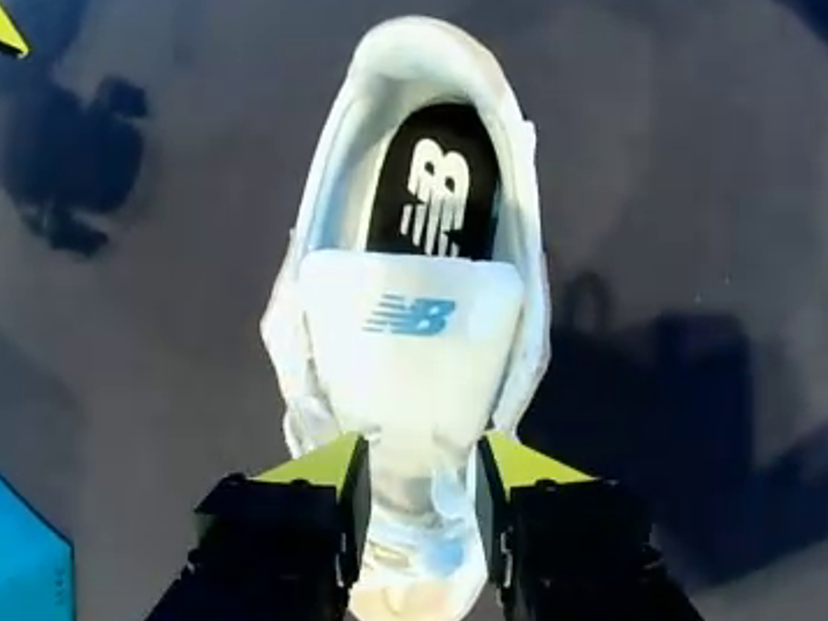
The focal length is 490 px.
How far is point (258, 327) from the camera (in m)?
0.27
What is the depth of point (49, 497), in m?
0.28
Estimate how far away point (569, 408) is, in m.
0.24
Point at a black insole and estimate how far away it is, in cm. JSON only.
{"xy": [437, 191], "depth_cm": 21.8}
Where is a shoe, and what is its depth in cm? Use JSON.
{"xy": [407, 318], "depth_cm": 15.6}
